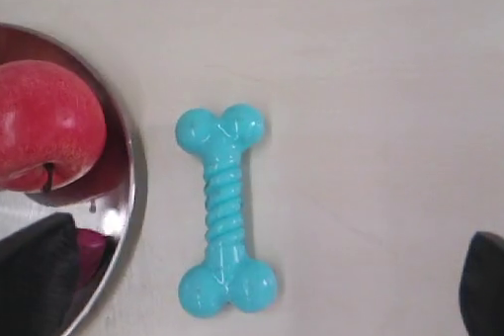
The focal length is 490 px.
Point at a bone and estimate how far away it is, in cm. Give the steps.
Location: (225, 210)
Edge pixels: (214, 114), (229, 303)
Apparent size = √((229 - 214)² + (303 - 114)²) = 190 px
Actual size ≈ 12.0 cm
Depth = focal length · actual size / apparent size = 490 · 12.0 / 190 = 30.9 cm
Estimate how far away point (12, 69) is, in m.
0.289
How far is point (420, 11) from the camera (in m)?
0.360
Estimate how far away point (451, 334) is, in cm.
29.8
